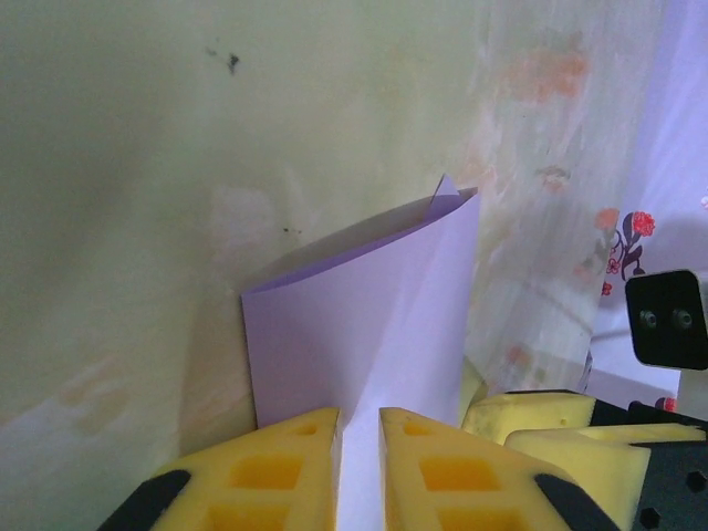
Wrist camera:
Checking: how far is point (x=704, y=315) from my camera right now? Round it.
0.17 meters
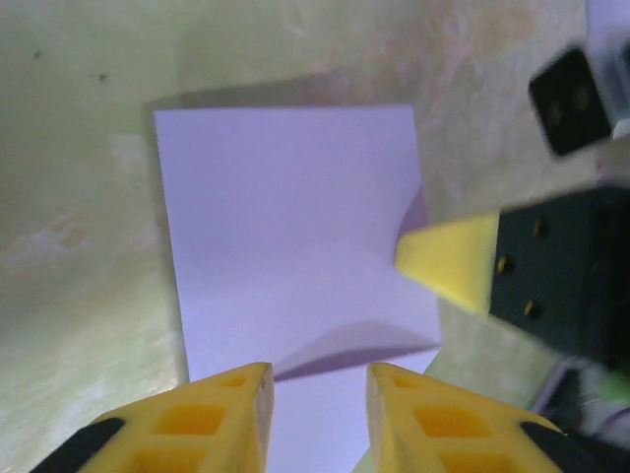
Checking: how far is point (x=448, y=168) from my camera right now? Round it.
0.25 meters
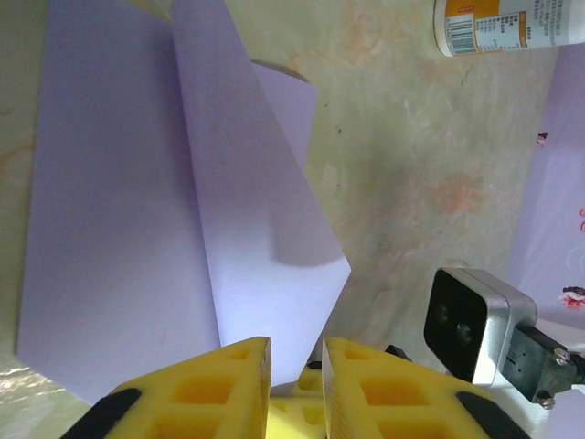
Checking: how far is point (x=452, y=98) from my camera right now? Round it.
0.28 meters
